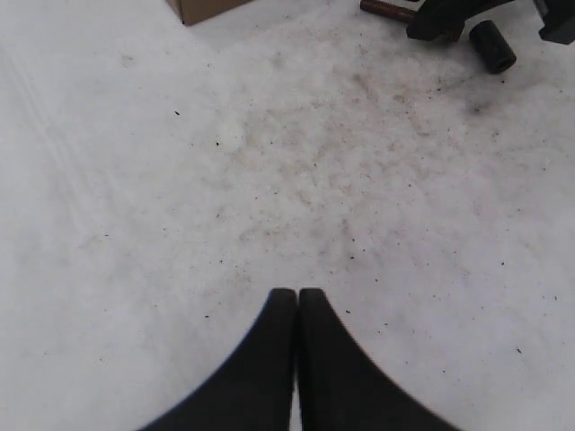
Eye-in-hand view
depth from camera for the point at column 126, row 296
1. 47.6 cm
2. 22.7 cm
2
Estimate the camera's range to the point at column 426, row 40.
1. 5.2 cm
2. 9.3 cm
3. 29.9 cm
4. 16.7 cm
3
Give the depth of the point at column 400, row 261 relative to the camera.
1. 11.7 cm
2. 24.5 cm
3. 51.4 cm
4. 107.8 cm
2
How far from the point at column 400, row 261 is the point at column 202, row 188?
1. 6.6 cm
2. 11.9 cm
2
How far does the point at column 468, row 280 lie from the point of view of this shot?
1. 43.1 cm
2. 24.3 cm
2
Not the pixel distance, the real one: how far is the point at column 163, row 262 from the point at column 537, row 214?
1. 46.7 cm
2. 10.0 cm
3. 4.6 cm
4. 21.6 cm
4
Could you work out the distance between the point at column 426, row 40 and the point at column 468, row 280?
1. 40.3 cm
2. 16.0 cm
3. 25.4 cm
2
